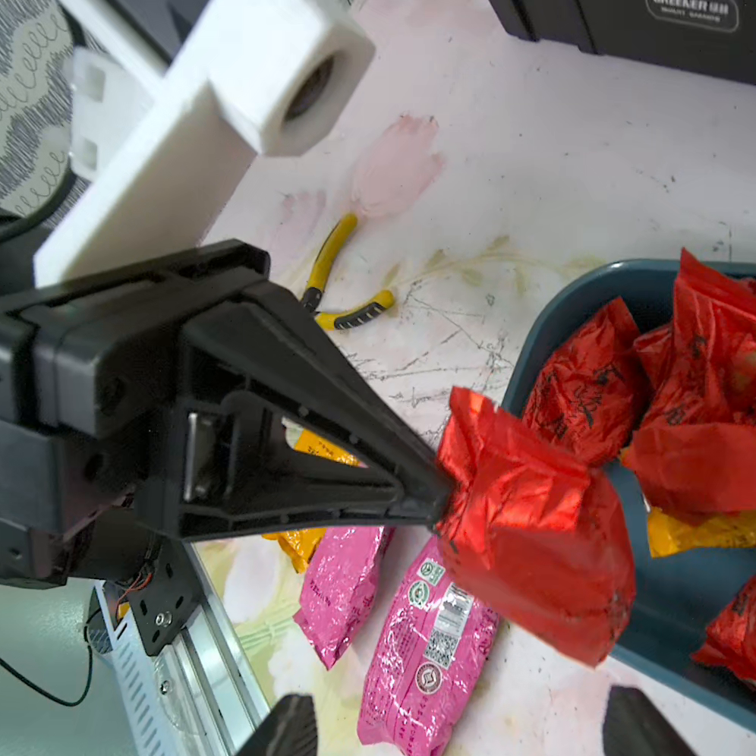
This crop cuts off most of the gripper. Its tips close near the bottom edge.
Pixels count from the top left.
[request] From the wrist camera's point of view, how high or low is the red tea bag located at column 534, row 530 relative to the gripper's aim (cm)?
[reply] 0.8 up
[request] What distance lies between the pink tea bag located at column 439, row 634 and the tips of the gripper (cm)? Digits only.
[reply] 20.8
[request] How far must the jaws travel forward to reach the level of the red tea bag located at column 534, row 530 (cm)? Digits only.
[reply] 4.3
[request] Determine the left-right offset of the red tea bag located at column 534, row 530 from the fingertips. In cm, please.
[reply] 2.0 to the right
